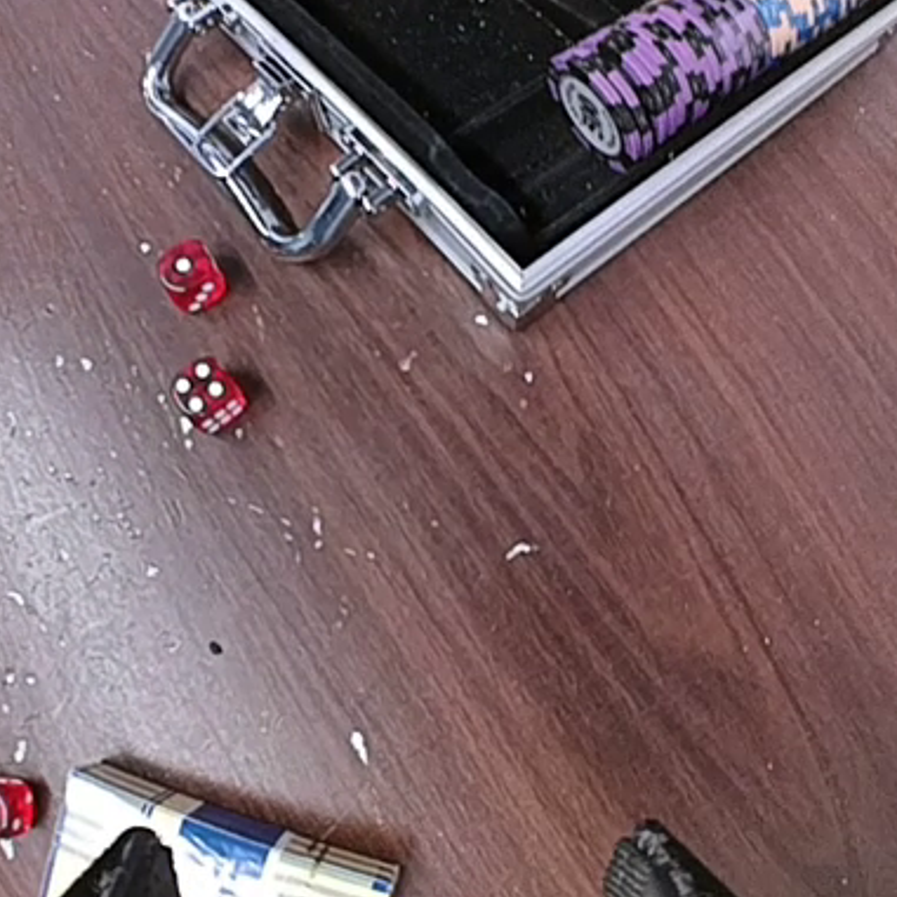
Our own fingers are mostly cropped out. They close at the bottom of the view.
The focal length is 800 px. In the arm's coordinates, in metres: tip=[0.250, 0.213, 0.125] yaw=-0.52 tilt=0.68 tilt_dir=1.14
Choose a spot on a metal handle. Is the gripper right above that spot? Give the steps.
Metal handle: pixel (222, 140)
Where the gripper would land: (421, 756)
Offset right in the image ≈ -0.056 m
Offset up in the image ≈ 0.181 m
Image right, in the arm's axes = (cos(yaw), sin(yaw)) = (cos(-0.52), sin(-0.52)) = (0.868, -0.497)
Image up, in the arm's axes = (-sin(yaw), cos(yaw)) = (0.497, 0.868)
Move = offset right × image right + offset up × image up = -0.056 × (0.868, -0.497) + 0.181 × (0.497, 0.868) = (0.041, 0.185) m
Target = tip + move = (0.250, 0.213) + (0.041, 0.185) = (0.291, 0.398) m
Length of the move = √(0.041² + 0.185²) = 0.189 m
Lined up (within 0.02 m)? 0.189 ≥ 0.02, so no
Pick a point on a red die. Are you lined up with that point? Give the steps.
Red die: pixel (213, 401)
Where the gripper would land: (421, 756)
Offset right in the image ≈ -0.054 m
Offset up in the image ≈ 0.097 m
Image right, in the arm's axes = (cos(yaw), sin(yaw)) = (cos(-0.52), sin(-0.52)) = (0.868, -0.497)
Image up, in the arm's axes = (-sin(yaw), cos(yaw)) = (0.497, 0.868)
Move = offset right × image right + offset up × image up = -0.054 × (0.868, -0.497) + 0.097 × (0.497, 0.868) = (0.001, 0.111) m
Target = tip + move = (0.250, 0.213) + (0.001, 0.111) = (0.251, 0.324) m
Length of the move = √(0.001² + 0.111²) = 0.111 m
Lined up (within 0.02 m)? 0.111 ≥ 0.02, so no
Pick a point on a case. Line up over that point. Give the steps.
Case: pixel (410, 29)
Where the gripper would land: (421, 756)
Offset right in the image ≈ 0.003 m
Offset up in the image ≈ 0.230 m
Image right, in the arm's axes = (cos(yaw), sin(yaw)) = (cos(-0.52), sin(-0.52)) = (0.868, -0.497)
Image up, in the arm's axes = (-sin(yaw), cos(yaw)) = (0.497, 0.868)
Move = offset right × image right + offset up × image up = 0.003 × (0.868, -0.497) + 0.230 × (0.497, 0.868) = (0.117, 0.198) m
Target = tip + move = (0.250, 0.213) + (0.117, 0.198) = (0.367, 0.411) m
Length of the move = √(0.117² + 0.198²) = 0.230 m
Lined up before the move (within 0.02 m)? 0.230 ≥ 0.02, so no
